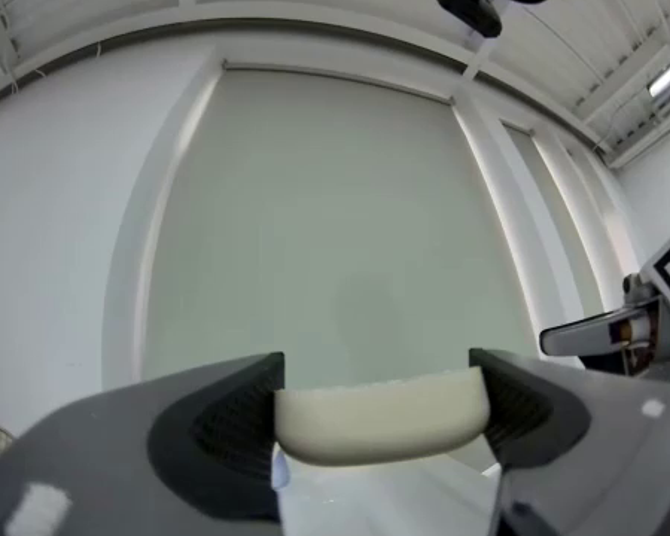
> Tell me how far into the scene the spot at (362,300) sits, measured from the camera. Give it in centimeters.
71.9 cm, roughly.
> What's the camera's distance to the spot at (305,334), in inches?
25.8 in from the camera.
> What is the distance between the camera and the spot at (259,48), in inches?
37.2 in, roughly.
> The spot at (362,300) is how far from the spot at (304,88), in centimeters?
I get 119.2 cm.
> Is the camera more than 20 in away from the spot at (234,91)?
yes
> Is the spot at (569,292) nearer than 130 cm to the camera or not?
yes
